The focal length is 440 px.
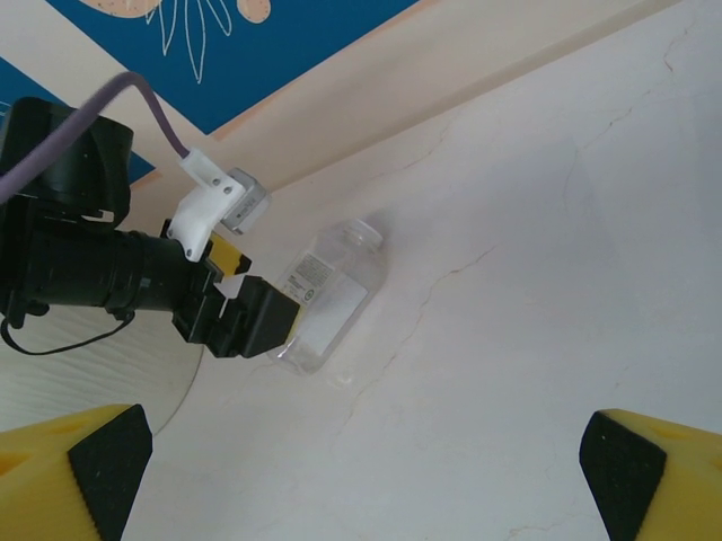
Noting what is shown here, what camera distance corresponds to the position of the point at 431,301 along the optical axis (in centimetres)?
40.9

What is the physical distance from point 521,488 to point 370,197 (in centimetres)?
35.0

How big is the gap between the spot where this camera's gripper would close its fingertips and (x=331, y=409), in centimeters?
33.9

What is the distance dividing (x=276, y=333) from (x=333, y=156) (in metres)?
0.34

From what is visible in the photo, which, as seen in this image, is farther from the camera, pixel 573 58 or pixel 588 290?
pixel 573 58

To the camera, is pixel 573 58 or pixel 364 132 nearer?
pixel 573 58

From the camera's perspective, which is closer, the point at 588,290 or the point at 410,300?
the point at 588,290

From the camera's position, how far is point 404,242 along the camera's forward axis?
466 mm

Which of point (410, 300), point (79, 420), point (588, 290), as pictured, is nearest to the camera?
point (79, 420)

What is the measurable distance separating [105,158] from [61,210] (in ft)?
0.14

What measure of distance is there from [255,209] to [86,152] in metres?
0.12

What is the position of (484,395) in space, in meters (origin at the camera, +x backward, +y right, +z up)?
(-0.337, 0.096, -0.095)

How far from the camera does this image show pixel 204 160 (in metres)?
0.34

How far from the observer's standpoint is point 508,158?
0.44m

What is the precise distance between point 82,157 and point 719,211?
1.381 ft

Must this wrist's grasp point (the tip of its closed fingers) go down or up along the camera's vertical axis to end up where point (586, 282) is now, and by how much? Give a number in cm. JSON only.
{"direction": "up", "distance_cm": 2.5}

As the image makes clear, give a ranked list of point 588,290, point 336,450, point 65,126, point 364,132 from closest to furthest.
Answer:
point 65,126, point 588,290, point 336,450, point 364,132

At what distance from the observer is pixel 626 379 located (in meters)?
0.29

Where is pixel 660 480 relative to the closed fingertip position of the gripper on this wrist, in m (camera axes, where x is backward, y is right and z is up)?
(0.022, 0.048, -0.001)

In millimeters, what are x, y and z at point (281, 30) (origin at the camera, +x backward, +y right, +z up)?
(-474, -83, 258)

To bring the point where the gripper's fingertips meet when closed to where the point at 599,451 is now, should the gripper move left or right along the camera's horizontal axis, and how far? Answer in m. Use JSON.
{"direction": "right", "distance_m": 0.047}

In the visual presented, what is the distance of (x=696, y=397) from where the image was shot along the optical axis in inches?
10.25

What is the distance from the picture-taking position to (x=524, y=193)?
1.331 feet

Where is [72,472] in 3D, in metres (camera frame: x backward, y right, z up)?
(-0.071, -0.047, -0.033)

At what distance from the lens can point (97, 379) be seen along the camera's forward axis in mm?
485

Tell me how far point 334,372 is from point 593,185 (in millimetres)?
288

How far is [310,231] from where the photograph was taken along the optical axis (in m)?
0.57
